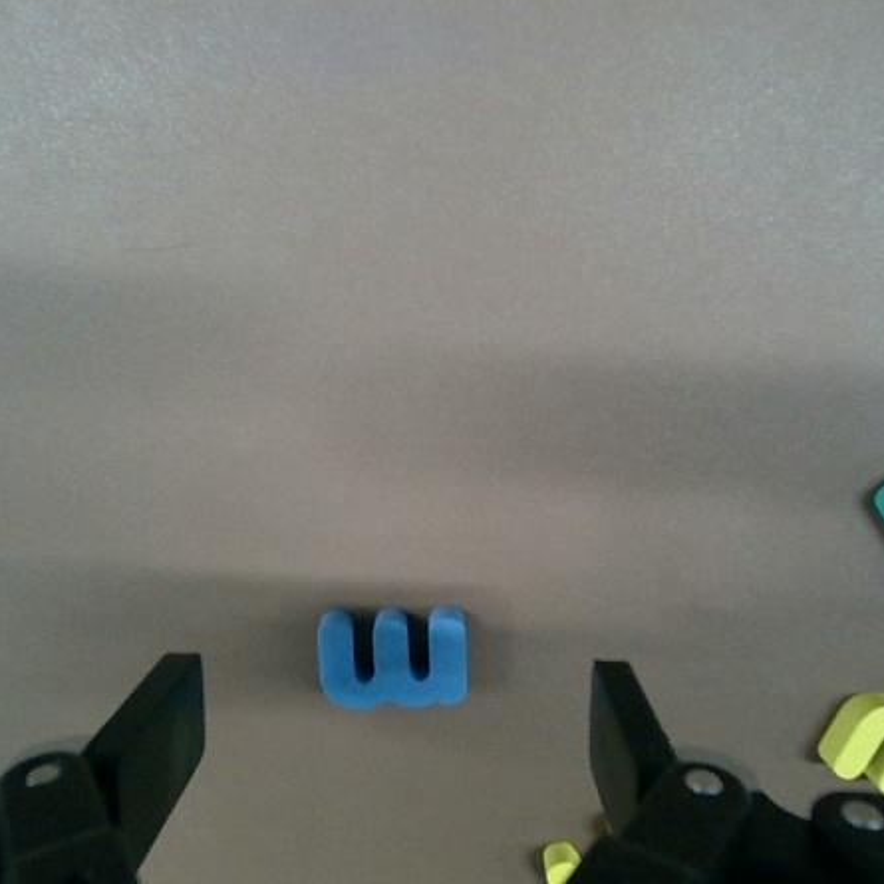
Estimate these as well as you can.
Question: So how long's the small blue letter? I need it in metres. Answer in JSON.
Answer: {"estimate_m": 0.04}

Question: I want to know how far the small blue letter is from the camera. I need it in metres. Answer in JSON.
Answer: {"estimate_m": 0.19}

